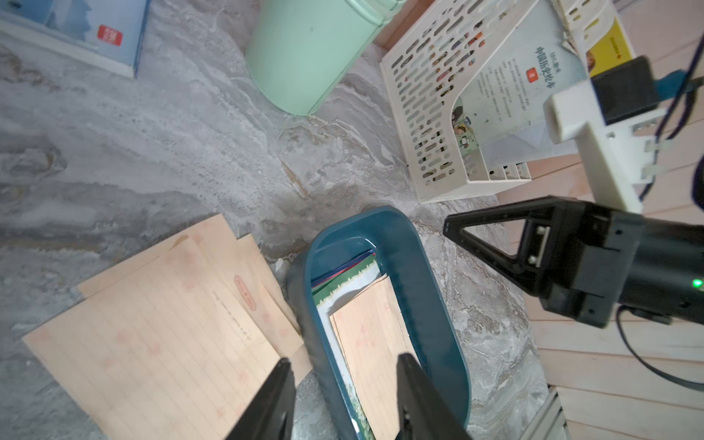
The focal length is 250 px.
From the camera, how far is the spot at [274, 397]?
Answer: Roughly 7.1cm.
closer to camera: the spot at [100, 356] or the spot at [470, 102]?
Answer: The spot at [100, 356].
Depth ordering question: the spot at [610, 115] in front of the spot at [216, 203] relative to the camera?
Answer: Yes.
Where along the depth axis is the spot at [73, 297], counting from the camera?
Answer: Roughly 16.3cm.
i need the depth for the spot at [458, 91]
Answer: Roughly 35.1cm.
